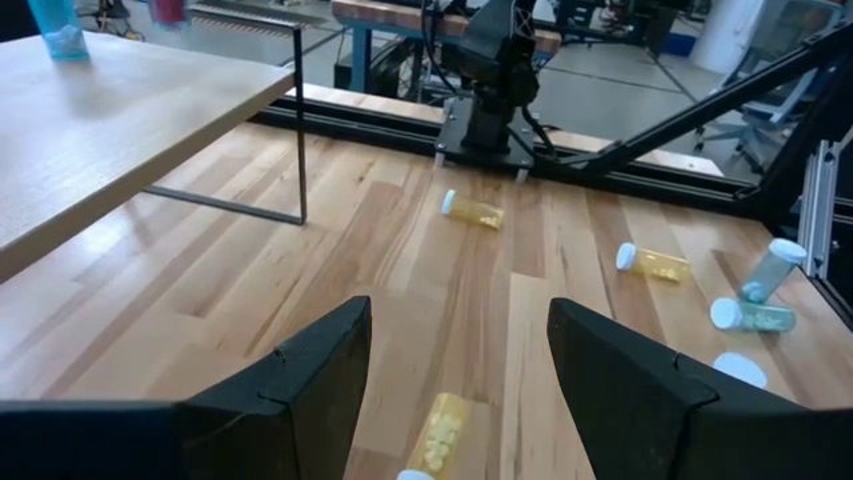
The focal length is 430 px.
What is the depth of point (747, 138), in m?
2.974
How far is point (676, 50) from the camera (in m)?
4.550
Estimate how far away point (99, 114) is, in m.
0.235
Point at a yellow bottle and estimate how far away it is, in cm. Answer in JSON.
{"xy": [440, 430], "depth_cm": 26.7}
